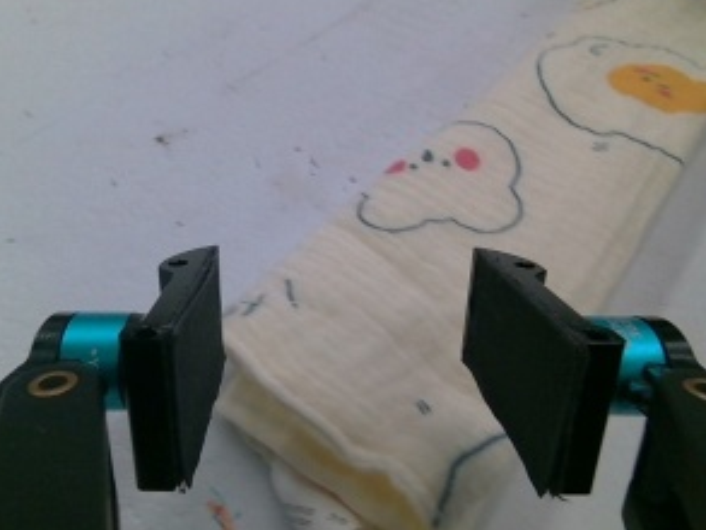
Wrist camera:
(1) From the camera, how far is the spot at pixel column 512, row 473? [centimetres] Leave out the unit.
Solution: 13.7
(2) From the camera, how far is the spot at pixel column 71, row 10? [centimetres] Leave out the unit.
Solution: 24.2
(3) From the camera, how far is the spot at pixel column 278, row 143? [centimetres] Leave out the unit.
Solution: 20.0
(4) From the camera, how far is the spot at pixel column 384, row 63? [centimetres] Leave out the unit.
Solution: 23.8
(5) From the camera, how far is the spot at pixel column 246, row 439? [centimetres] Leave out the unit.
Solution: 13.0
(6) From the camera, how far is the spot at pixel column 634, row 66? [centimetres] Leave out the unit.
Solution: 21.7
